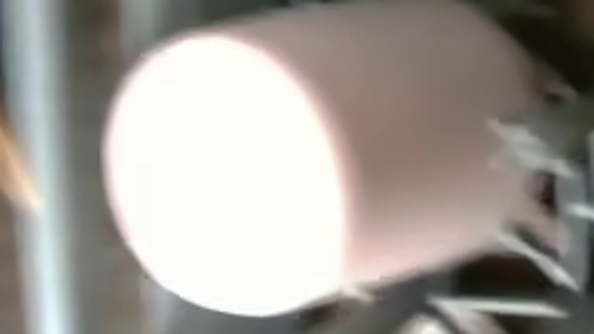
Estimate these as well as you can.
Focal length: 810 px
- The pink cup located at (x=310, y=175) — real length in mm? Number only.
= 103
- Could you tell me the width of the pink cup located at (x=310, y=175) in mm? Number only.
= 60
